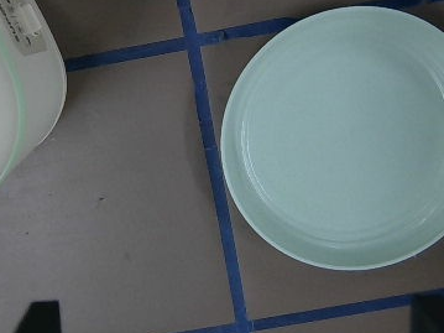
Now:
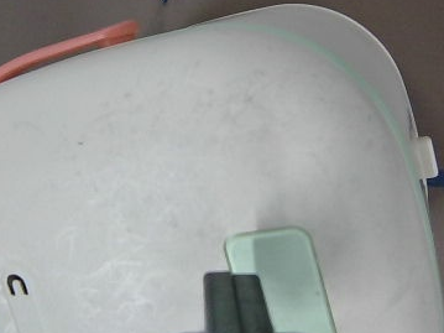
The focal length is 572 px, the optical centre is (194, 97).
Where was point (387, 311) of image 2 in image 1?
out of view
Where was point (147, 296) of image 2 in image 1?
out of view
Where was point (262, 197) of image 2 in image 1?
out of view
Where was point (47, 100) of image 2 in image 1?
out of view
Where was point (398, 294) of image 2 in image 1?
out of view
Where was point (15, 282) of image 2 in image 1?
out of view
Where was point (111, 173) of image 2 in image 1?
out of view
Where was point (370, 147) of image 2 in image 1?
out of view
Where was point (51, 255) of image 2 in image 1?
out of view
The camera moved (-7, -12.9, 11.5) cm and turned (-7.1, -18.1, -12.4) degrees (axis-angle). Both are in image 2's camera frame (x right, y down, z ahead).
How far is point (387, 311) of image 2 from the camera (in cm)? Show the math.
Same point in image 1: out of view, so can't triangulate
Depth by eye: about 15.9 cm
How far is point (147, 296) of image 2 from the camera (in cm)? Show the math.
Same point in image 1: out of view, so can't triangulate
Depth by eye: about 17.8 cm
